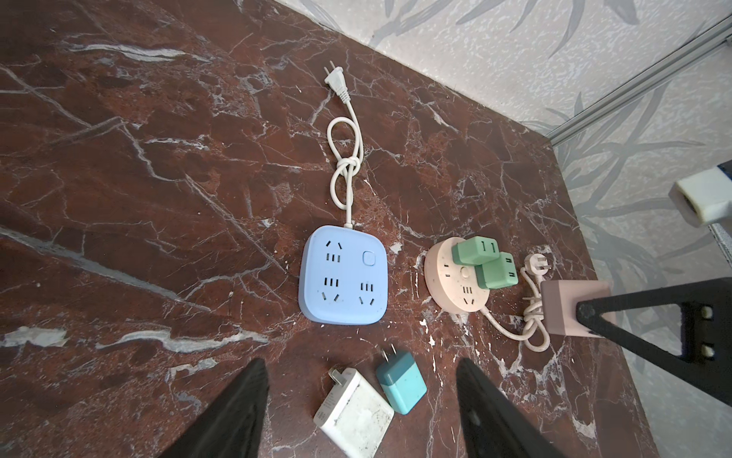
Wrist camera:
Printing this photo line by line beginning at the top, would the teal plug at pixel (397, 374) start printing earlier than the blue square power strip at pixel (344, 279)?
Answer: no
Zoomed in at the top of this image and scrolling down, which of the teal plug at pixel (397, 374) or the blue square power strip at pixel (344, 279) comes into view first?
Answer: the blue square power strip
